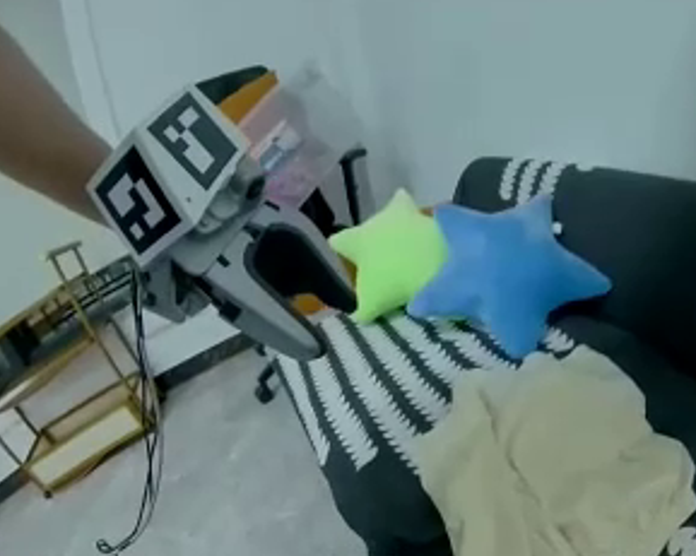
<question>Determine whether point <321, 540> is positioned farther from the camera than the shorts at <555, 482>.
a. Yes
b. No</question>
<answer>a</answer>
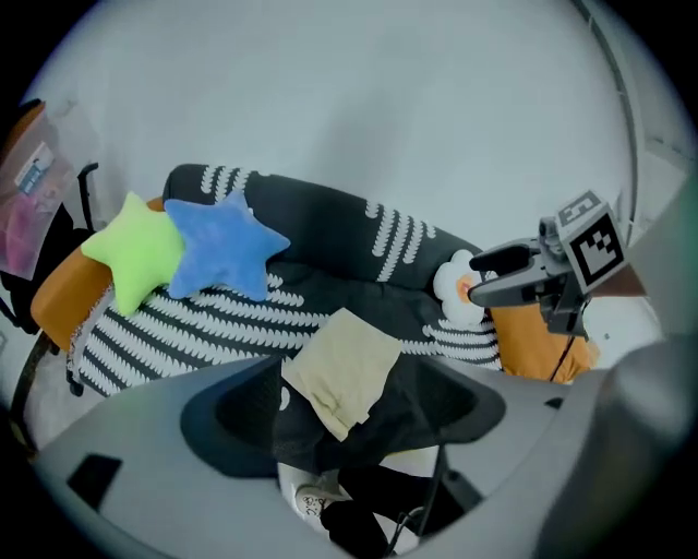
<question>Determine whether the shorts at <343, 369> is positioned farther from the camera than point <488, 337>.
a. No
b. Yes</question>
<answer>a</answer>
